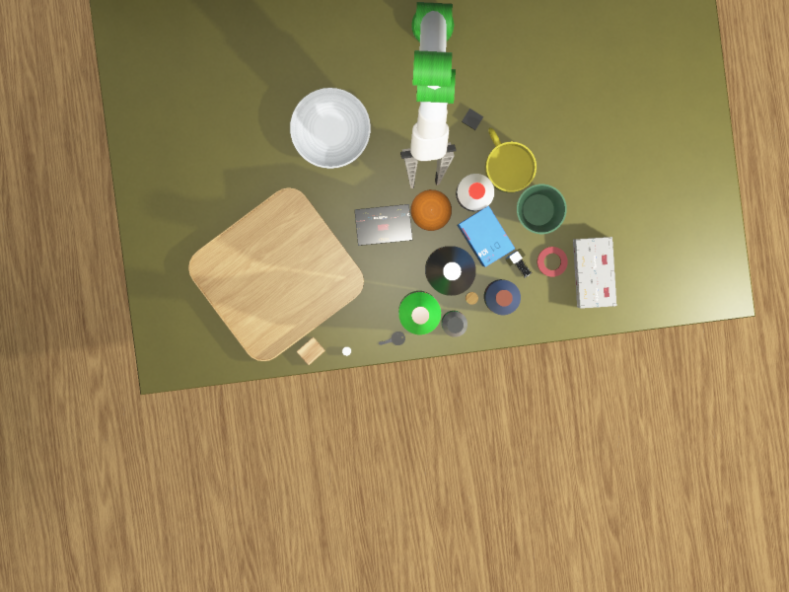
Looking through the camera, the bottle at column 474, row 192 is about four hundred thirty centimetres away.
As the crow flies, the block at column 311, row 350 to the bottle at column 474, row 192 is forty-six centimetres.
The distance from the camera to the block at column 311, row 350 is four hundred fifty centimetres.
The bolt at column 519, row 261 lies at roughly four hundred fifty centimetres from the camera.
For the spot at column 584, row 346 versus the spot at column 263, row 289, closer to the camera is the spot at column 263, row 289.
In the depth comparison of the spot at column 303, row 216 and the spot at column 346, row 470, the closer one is the spot at column 303, row 216.
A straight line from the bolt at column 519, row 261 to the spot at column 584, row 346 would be eighty-eight centimetres long.
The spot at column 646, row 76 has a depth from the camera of four hundred fifty-one centimetres.
